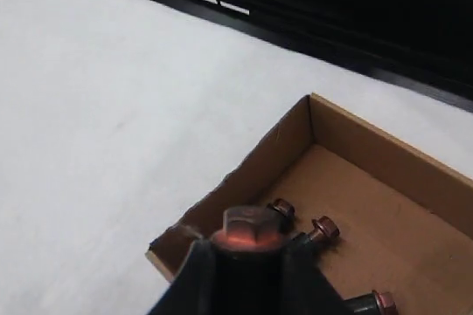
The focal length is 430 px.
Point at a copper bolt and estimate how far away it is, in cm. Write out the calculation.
Pixel: (326, 231)
Edge pixels: (309, 234), (336, 225)
Size in pixels = √((336 - 309)² + (234 - 225)²) = 28 px
Real size ≈ 1.9 cm
Depth = focal length × real size / size in pixels = 430 × 1.9 / 28 = 29.2 cm
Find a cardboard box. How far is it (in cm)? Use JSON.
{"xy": [431, 238], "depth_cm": 27.2}
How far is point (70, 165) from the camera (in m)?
0.368
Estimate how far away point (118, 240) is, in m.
0.315
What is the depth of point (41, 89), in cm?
43.5
